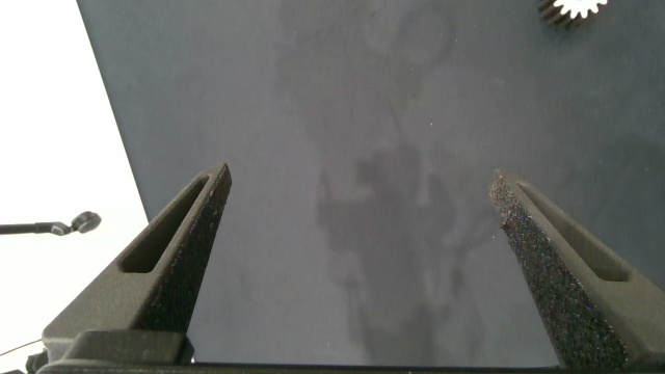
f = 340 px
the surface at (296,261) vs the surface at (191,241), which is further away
surface at (296,261)
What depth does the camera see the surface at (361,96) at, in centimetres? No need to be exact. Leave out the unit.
31
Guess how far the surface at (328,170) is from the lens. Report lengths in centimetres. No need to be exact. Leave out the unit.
32
